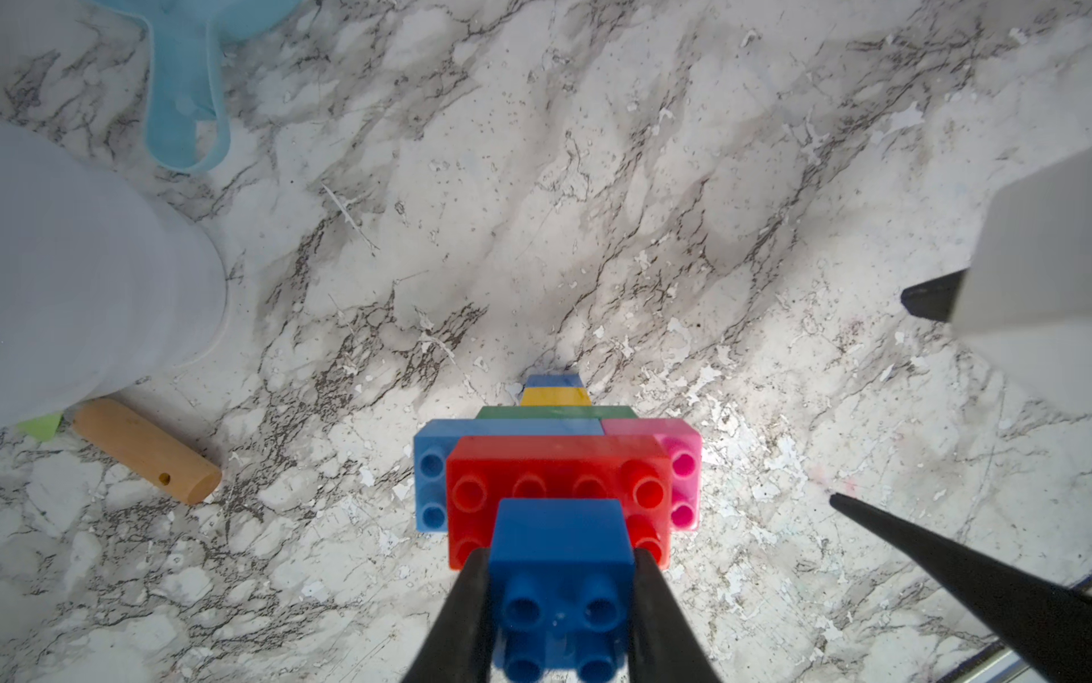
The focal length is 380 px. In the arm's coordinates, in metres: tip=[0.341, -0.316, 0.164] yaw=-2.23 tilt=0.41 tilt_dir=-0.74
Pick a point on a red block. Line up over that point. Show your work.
Red block: pixel (498, 468)
Where the gripper would land: (551, 565)
Error right in the picture ≈ -0.014 m
Error up in the picture ≈ 0.022 m
Picture right, in the arm's axes = (cos(yaw), sin(yaw)) = (cos(-2.23), sin(-2.23)) = (-0.612, -0.790)
Picture up, in the arm's axes = (-sin(yaw), cos(yaw)) = (0.790, -0.612)
Move = error right × picture right + error up × picture up = -0.014 × (-0.612, -0.790) + 0.022 × (0.790, -0.612) = (0.026, -0.002) m
New position = tip + move = (0.341, -0.316) + (0.026, -0.002) = (0.367, -0.318) m
Distance to move = √(0.026² + (-0.002)²) = 0.026 m
Lined up to begin with (within 0.02 m)? 0.026 ≥ 0.02, so no
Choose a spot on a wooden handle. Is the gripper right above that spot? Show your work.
Wooden handle: pixel (142, 447)
Where the gripper would land: (551, 565)
Error right in the picture ≈ -0.231 m
Error up in the picture ≈ -0.008 m (as if seen from straight overhead; perspective puts the point's pixel above the landing spot)
Picture right, in the arm's axes = (cos(yaw), sin(yaw)) = (cos(-2.23), sin(-2.23)) = (-0.612, -0.790)
Picture up, in the arm's axes = (-sin(yaw), cos(yaw)) = (0.790, -0.612)
Move = error right × picture right + error up × picture up = -0.231 × (-0.612, -0.790) + (-0.008) × (0.790, -0.612) = (0.135, 0.187) m
New position = tip + move = (0.341, -0.316) + (0.135, 0.187) = (0.476, -0.129) m
Distance to move = √(0.135² + 0.187²) = 0.231 m
Lined up (within 0.02 m)? 0.231 ≥ 0.02, so no
